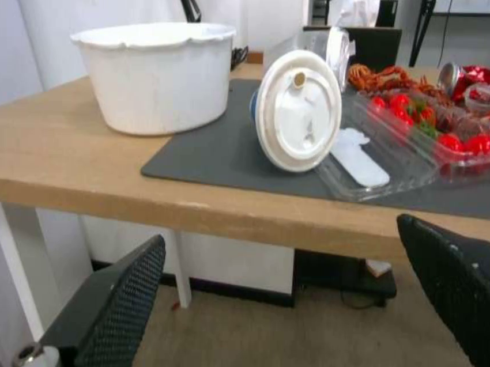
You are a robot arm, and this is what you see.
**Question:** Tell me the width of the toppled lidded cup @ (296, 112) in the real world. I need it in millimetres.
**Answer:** Roughly 88 mm.

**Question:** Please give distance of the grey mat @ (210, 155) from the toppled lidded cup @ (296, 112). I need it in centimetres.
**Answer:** Roughly 11.7 cm.

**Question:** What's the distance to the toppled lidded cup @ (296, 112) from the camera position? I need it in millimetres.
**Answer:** Roughly 268 mm.

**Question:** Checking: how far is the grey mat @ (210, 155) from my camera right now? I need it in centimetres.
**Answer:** Roughly 33.5 cm.

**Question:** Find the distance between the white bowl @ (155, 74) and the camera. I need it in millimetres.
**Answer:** Roughly 336 mm.

